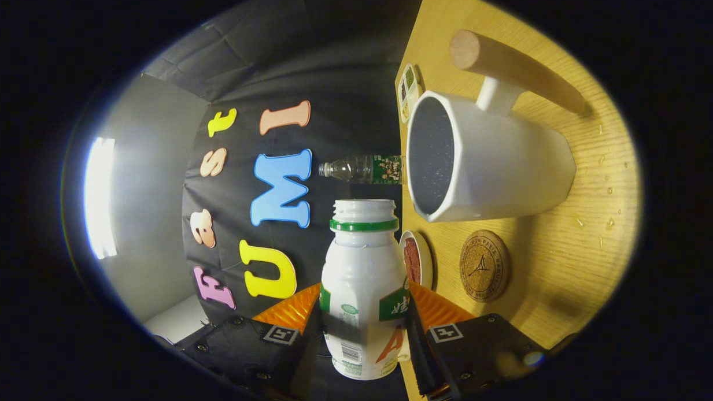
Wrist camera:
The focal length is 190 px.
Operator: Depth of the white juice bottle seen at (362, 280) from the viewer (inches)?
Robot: 4 inches
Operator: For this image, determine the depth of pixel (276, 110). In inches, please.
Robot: 29 inches
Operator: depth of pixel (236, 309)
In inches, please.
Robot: 28 inches
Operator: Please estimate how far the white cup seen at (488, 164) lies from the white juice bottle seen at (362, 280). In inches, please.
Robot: 3 inches
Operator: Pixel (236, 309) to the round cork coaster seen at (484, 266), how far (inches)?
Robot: 46 inches
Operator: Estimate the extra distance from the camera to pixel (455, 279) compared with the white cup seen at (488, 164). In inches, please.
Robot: 7 inches
